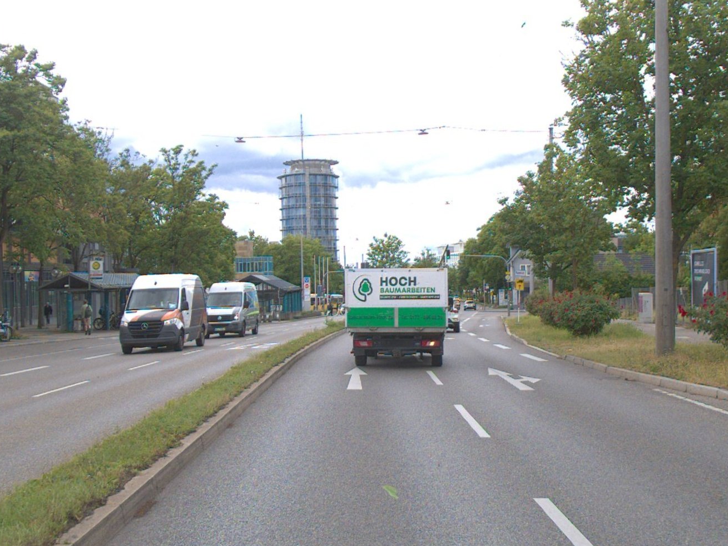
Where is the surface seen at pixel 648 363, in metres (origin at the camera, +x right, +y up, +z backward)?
(5.66, -1.73, -17.81)

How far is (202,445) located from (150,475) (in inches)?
70.9

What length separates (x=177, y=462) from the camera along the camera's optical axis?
25.0ft

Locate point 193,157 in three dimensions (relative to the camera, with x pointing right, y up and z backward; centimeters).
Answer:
(-1412, 915, -7475)

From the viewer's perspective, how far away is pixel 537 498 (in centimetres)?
688

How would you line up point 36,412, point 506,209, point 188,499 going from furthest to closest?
point 506,209 > point 36,412 > point 188,499

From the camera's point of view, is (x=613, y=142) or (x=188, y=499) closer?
(x=188, y=499)

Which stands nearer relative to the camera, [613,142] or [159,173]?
[613,142]

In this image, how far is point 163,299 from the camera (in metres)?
32.2

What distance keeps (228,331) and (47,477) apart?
3589 centimetres

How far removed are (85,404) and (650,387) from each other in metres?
9.17

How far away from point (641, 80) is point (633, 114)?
104 centimetres

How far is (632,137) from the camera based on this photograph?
2048cm

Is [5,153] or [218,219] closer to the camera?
[5,153]

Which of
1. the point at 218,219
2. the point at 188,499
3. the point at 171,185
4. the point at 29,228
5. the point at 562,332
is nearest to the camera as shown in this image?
the point at 188,499

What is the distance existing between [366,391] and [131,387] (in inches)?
178

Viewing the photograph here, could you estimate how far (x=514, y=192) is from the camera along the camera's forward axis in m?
50.2

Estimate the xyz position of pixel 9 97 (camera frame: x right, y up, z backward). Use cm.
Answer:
(-1418, 670, -3615)

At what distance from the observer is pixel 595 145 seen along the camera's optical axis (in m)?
20.7

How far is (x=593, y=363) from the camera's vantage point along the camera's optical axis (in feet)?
64.5

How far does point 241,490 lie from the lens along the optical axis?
7.13 metres

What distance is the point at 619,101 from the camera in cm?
2115

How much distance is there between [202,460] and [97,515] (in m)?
2.83
